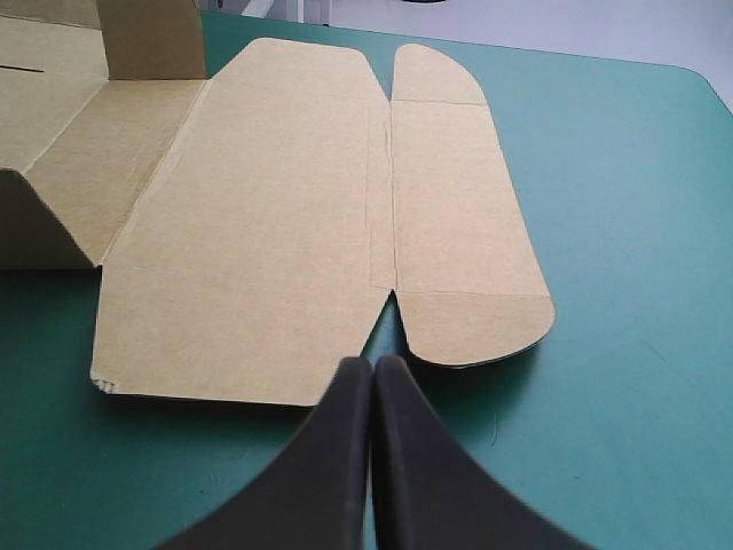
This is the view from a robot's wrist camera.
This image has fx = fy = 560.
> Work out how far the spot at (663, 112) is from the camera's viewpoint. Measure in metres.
The depth is 0.591 m.
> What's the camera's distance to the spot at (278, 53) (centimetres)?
The depth is 59.1 cm.
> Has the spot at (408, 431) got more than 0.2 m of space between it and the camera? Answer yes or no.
No.
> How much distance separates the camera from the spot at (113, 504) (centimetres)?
Looks like 25.3 cm.
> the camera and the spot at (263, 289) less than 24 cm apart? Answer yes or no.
No.
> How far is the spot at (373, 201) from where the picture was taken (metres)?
Around 0.408 m.
